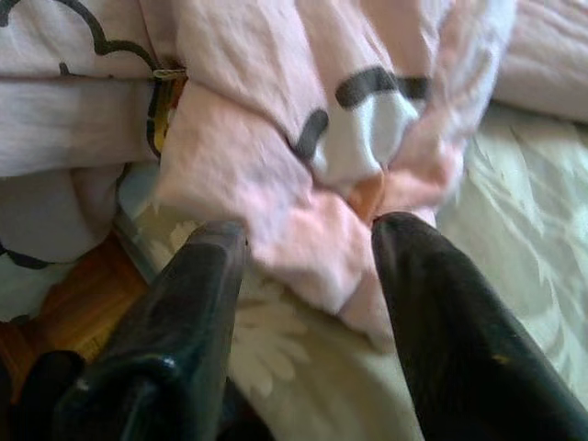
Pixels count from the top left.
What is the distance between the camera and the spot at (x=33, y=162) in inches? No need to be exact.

6 inches

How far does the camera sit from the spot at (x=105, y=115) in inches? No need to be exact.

7 inches

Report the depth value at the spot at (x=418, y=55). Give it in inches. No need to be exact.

6 inches

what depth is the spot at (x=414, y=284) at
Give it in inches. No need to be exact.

3 inches

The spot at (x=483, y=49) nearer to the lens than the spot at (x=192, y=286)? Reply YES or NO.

NO

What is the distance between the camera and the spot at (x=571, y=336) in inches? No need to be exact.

7 inches

